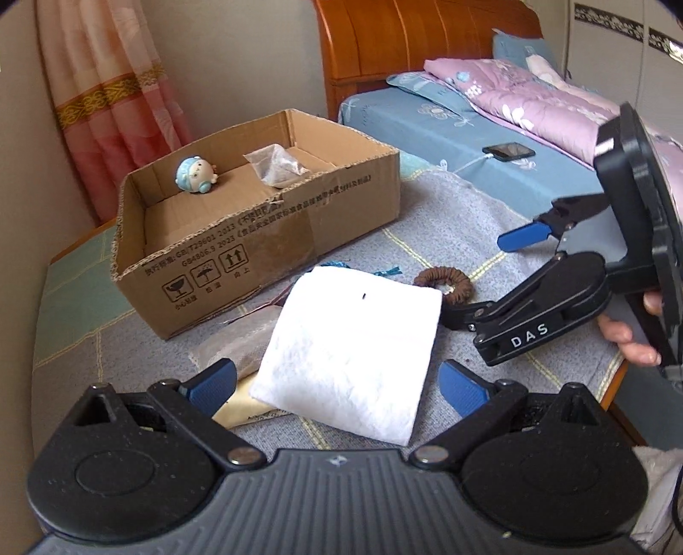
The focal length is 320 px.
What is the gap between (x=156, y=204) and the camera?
0.374m

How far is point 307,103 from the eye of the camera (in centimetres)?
119.1

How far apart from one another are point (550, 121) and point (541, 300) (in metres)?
0.849

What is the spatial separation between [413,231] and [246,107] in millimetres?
1091

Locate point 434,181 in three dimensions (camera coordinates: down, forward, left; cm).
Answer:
(-12.6, 35.1, -11.6)

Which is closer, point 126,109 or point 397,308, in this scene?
point 397,308

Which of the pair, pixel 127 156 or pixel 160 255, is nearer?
pixel 160 255

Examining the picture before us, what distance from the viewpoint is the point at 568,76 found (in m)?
1.560

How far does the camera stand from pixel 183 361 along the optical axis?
222 millimetres

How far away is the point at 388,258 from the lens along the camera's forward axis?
0.912 feet

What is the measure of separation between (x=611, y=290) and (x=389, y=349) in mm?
132

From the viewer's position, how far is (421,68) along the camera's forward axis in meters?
1.109

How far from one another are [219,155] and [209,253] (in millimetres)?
250

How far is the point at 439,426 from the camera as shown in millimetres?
172

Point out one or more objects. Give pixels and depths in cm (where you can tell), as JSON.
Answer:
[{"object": "beige packet", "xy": [238, 401]}, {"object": "white folded cloth", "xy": [353, 353], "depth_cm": 18.5}, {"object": "clear bag", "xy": [278, 165]}, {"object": "small blue toy", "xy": [194, 174], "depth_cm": 34.8}]

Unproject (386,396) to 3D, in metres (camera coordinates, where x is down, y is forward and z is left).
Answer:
(0.063, 0.174, -0.028)

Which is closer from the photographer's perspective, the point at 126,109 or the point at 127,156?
the point at 126,109

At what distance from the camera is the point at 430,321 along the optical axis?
194 mm
